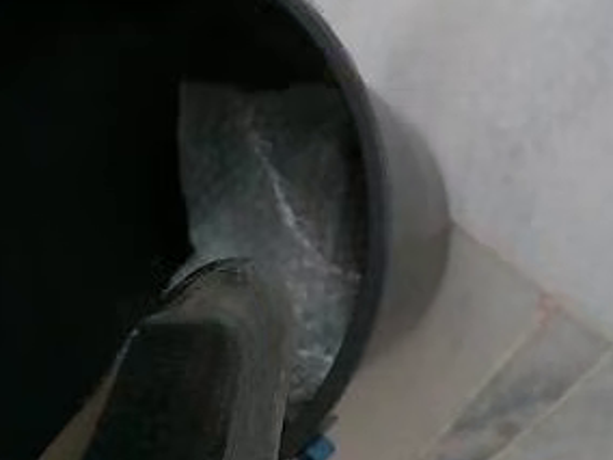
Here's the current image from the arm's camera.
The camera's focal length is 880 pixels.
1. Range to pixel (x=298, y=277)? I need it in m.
The camera is 0.596 m from pixel (x=298, y=277).
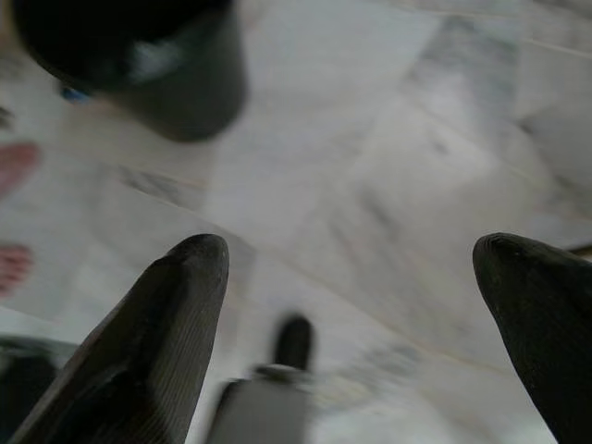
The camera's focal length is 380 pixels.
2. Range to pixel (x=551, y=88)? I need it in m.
The camera is 0.822 m from pixel (x=551, y=88).
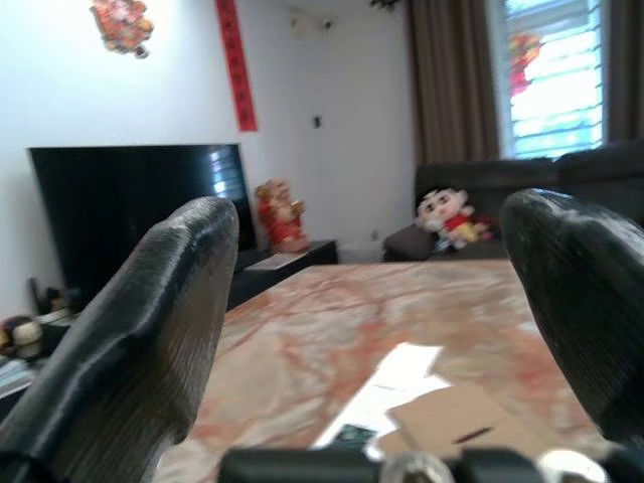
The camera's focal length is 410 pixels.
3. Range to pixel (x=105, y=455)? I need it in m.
The camera is 0.057 m from pixel (x=105, y=455).
